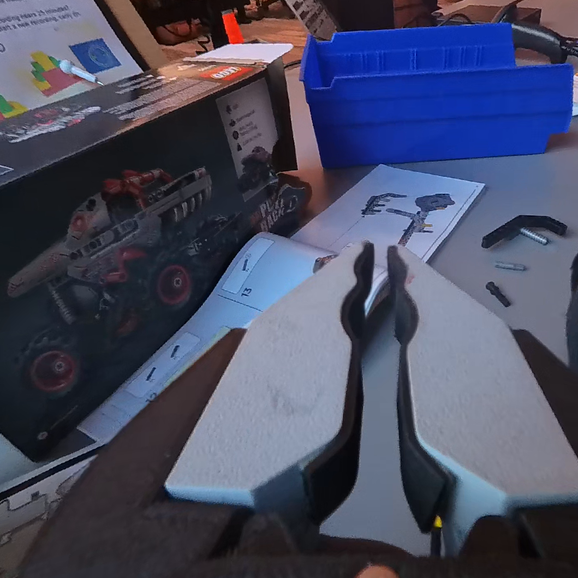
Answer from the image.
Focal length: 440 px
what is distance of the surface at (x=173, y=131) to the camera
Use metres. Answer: 0.292 metres
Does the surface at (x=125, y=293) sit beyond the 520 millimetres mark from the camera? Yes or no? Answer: no
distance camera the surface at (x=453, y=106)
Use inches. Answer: 17.4 inches
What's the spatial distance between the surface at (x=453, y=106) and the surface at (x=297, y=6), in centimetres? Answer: 302.9 centimetres
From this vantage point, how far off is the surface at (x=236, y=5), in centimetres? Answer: 205.9 centimetres
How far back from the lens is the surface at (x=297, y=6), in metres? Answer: 2.957 metres
